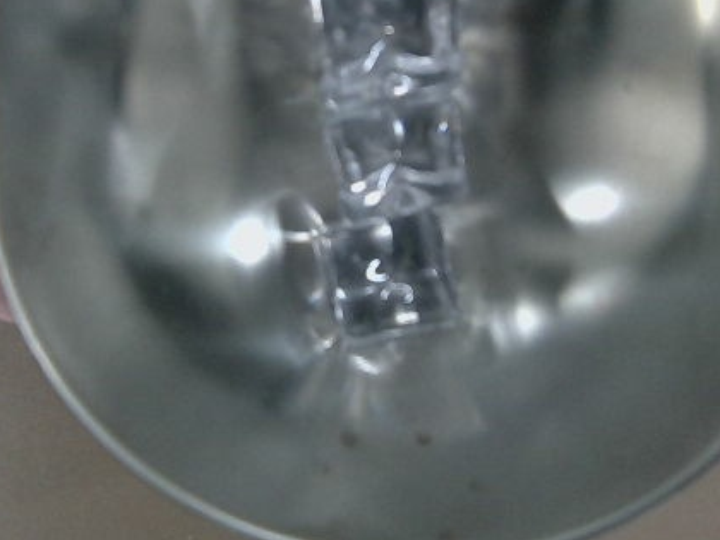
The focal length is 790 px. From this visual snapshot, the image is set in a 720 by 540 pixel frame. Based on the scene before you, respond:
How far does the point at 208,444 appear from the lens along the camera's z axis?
0.098 m

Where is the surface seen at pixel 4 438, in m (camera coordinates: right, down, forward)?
(-0.119, 0.056, 0.264)

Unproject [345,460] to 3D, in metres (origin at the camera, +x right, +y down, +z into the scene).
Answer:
(-0.003, 0.037, 0.157)

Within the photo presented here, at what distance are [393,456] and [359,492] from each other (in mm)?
27

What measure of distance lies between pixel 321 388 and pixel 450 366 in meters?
0.027

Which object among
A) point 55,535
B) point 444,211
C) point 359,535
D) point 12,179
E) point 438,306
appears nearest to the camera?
point 359,535

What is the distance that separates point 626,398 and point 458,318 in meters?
0.037

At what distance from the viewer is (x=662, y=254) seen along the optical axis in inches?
6.74

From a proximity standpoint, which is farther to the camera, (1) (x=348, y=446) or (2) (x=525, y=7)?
(2) (x=525, y=7)

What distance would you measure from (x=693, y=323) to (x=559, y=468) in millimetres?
39

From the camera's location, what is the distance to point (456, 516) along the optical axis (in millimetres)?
133

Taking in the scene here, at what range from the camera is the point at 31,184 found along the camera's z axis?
17.3cm

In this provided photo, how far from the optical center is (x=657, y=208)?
173mm

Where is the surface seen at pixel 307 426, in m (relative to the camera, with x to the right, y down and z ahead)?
(-0.011, 0.031, 0.161)

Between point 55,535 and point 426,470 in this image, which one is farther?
point 55,535

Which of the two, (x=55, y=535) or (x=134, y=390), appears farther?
(x=55, y=535)

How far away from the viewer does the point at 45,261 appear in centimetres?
16.8

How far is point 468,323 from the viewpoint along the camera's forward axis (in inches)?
6.75

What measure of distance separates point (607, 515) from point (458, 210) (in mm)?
64

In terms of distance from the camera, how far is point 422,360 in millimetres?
167

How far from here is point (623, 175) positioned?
0.175 m

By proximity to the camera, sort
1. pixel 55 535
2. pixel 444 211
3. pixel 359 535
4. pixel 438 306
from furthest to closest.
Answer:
pixel 55 535 > pixel 438 306 > pixel 444 211 > pixel 359 535

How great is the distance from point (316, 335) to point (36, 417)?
0.142 m
